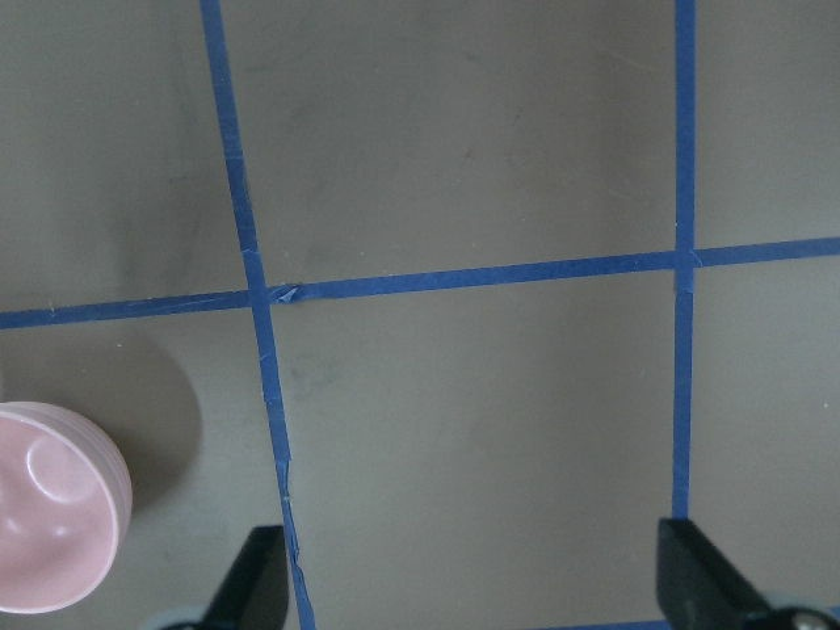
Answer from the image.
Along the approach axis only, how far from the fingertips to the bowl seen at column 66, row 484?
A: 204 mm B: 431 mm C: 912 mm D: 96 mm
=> A
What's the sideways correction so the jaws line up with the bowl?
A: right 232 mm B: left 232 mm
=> B
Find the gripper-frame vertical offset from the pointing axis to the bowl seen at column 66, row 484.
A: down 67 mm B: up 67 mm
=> A
